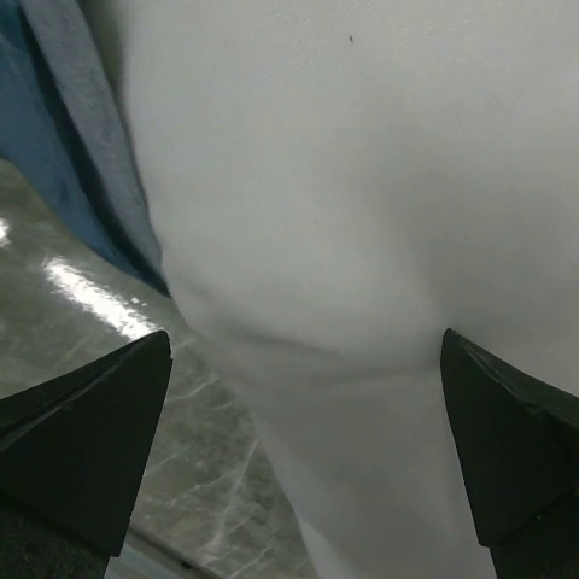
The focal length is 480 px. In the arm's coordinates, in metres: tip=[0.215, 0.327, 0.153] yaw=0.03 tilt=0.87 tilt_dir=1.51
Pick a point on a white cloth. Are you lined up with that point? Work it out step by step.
White cloth: pixel (375, 175)
Spot straight below the gripper: (302, 345)
Error right in the image ≈ 0.020 m
Error up in the image ≈ 0.050 m
Image right, in the arm's axes = (cos(yaw), sin(yaw)) = (cos(0.03), sin(0.03)) = (1.000, 0.030)
Image up, in the arm's axes = (-sin(yaw), cos(yaw)) = (-0.030, 1.000)
Move = error right * image right + error up * image up = 0.020 * (1.000, 0.030) + 0.050 * (-0.030, 1.000) = (0.018, 0.051) m
Target = tip + move = (0.215, 0.327) + (0.018, 0.051) = (0.233, 0.378) m
Distance to move = sqrt(0.018^2 + 0.051^2) = 0.054 m
Lined up (within 0.02 m)? 0.054 >= 0.02, so no
